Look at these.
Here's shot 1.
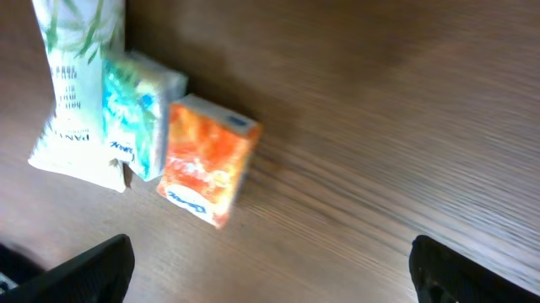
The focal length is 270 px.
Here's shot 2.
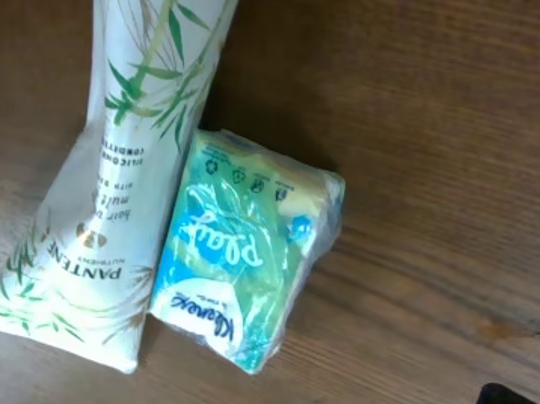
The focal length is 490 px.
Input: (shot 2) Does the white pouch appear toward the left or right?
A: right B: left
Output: B
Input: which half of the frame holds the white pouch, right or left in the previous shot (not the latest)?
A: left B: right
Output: A
